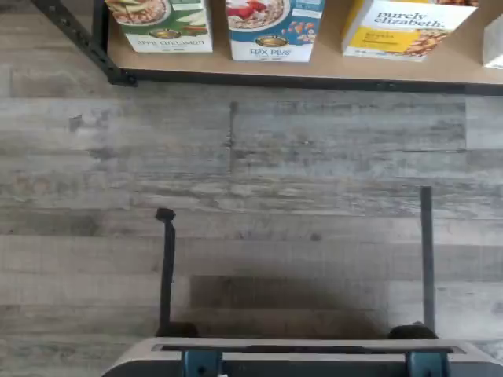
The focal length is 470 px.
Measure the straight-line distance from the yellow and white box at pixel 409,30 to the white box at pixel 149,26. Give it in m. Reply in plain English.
The yellow and white box at pixel 409,30 and the white box at pixel 149,26 are 0.363 metres apart.
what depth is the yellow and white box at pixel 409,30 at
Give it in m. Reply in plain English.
The yellow and white box at pixel 409,30 is at a depth of 0.662 metres.
